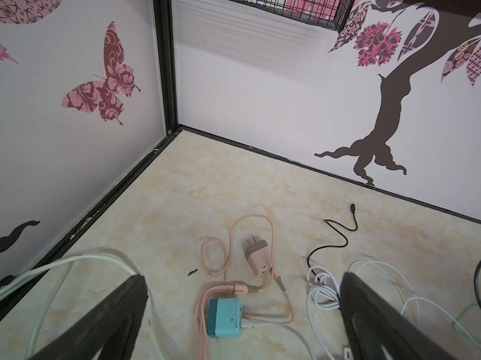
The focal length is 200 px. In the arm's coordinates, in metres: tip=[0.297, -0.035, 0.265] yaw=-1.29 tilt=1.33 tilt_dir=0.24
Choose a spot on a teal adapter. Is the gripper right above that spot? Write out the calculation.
Teal adapter: pixel (224, 314)
Going straight down, the gripper lands: below the picture
Offset right in the picture ≈ 0.014 m
Offset up in the picture ≈ 0.054 m
Picture right, in the arm's axes = (cos(yaw), sin(yaw)) = (cos(-1.29), sin(-1.29)) = (0.277, -0.961)
Picture up, in the arm's axes = (-sin(yaw), cos(yaw)) = (0.961, 0.277)
Move = offset right · picture right + offset up · picture up = 0.014 · (0.277, -0.961) + 0.054 · (0.961, 0.277) = (0.056, 0.002) m
Target = tip + move = (0.297, -0.035) + (0.056, 0.002) = (0.353, -0.033) m
Distance to move = √(0.056² + 0.002²) = 0.056 m
Lined up (within 0.02 m)? 0.056 ≥ 0.02, so no
